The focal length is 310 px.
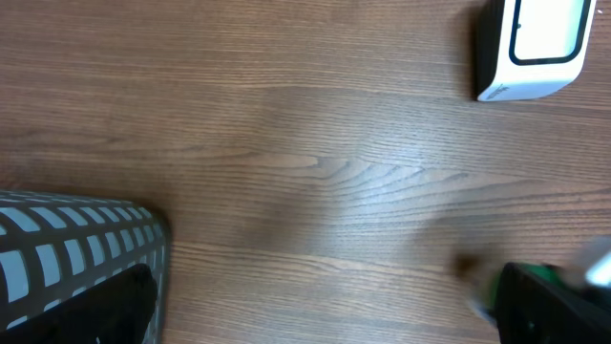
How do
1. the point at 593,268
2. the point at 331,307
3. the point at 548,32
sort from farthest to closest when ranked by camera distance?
the point at 331,307 → the point at 548,32 → the point at 593,268

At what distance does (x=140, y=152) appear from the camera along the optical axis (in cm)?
39.7

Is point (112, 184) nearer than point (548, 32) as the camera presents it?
No

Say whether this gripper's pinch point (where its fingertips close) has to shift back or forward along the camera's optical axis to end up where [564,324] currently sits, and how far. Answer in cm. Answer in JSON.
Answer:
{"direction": "back", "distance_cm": 3.2}

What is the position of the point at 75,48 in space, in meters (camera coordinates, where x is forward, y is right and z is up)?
(0.403, -0.303, 0.164)

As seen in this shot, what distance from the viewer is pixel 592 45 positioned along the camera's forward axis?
379mm

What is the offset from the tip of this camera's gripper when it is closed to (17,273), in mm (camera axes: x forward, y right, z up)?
(61, -146, -18)

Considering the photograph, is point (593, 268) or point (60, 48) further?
point (60, 48)

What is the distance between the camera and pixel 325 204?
387 millimetres

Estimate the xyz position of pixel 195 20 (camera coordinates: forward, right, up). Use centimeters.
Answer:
(39.8, -14.4, 19.7)

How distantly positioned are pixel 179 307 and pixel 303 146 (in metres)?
0.26

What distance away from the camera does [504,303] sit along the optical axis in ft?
0.27

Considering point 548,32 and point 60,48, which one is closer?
point 548,32

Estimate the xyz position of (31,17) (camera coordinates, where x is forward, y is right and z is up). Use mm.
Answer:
(406, -362, 205)

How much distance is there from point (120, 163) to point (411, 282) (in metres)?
0.40

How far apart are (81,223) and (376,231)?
300 millimetres

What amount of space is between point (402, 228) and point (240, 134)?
234mm

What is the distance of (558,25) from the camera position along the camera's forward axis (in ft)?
1.01

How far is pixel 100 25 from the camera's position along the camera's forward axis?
40.3 centimetres

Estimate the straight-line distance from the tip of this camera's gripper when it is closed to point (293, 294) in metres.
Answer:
0.32

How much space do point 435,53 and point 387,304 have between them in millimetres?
317

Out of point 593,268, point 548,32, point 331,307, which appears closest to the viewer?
point 593,268

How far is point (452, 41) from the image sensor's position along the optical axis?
1.265 ft

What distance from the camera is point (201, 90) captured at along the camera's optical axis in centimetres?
39.6

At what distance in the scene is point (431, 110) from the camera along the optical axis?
385 mm

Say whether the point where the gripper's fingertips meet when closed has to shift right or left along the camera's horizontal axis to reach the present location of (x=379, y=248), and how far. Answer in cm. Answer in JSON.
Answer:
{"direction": "right", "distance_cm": 9.1}
